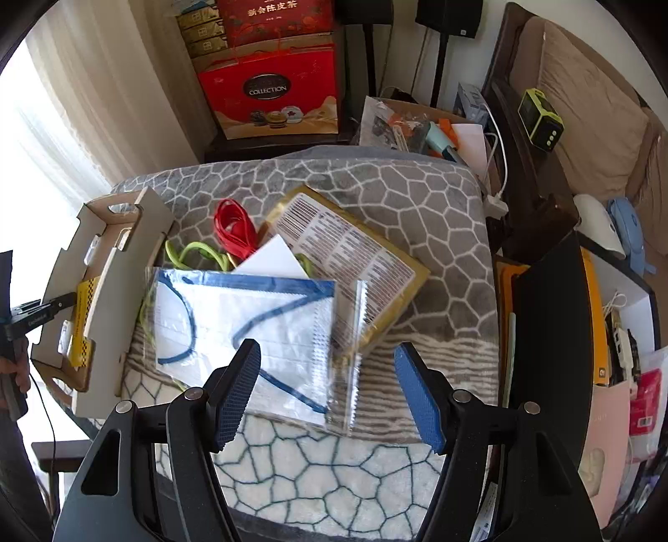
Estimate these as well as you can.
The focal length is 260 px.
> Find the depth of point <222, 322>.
About 16.7 cm.
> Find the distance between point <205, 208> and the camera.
About 27.7 cm.
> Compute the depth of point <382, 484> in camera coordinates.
About 14.8 cm.
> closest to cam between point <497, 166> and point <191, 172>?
Point <191, 172>.
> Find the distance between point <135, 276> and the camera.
About 21.3 cm.
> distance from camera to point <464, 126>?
About 54.9 cm.
